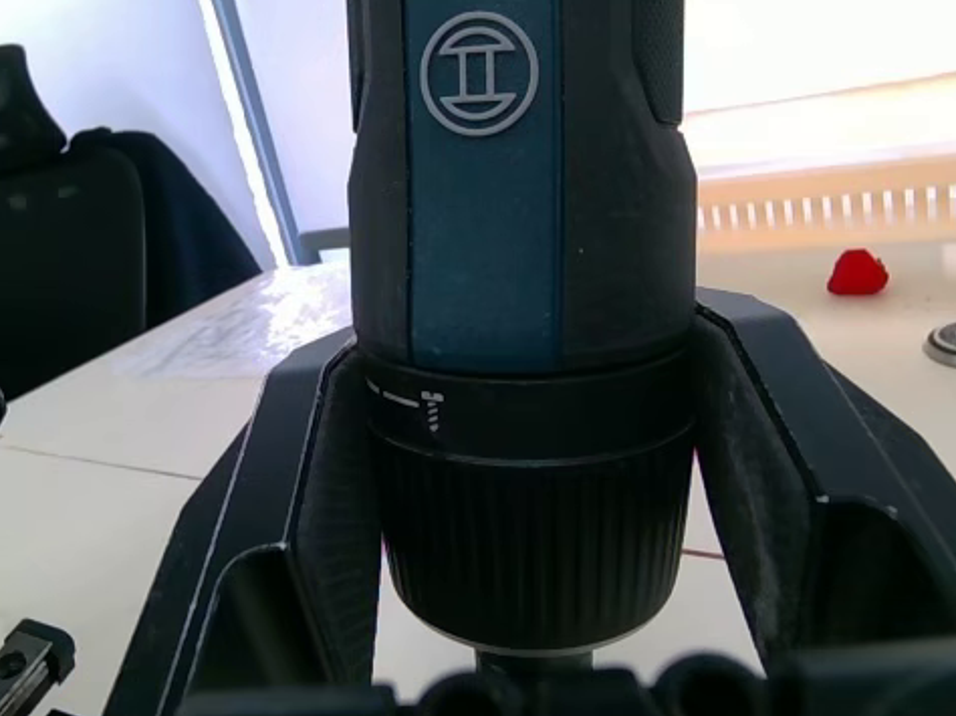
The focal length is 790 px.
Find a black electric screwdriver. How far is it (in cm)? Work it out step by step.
Pixel: (523, 192)
Edge pixels: (354, 241), (695, 235)
Apparent span = sqrt((695 - 354)^2 + (241 - 235)^2) = 341 px
Physical span: about 3.5 cm
Depth = focal length * physical span / apparent span = 790 * 3.5 / 341 = 8.1 cm
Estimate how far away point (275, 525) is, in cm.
6.3
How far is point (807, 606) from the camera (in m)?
0.063
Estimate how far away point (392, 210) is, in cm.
7.9
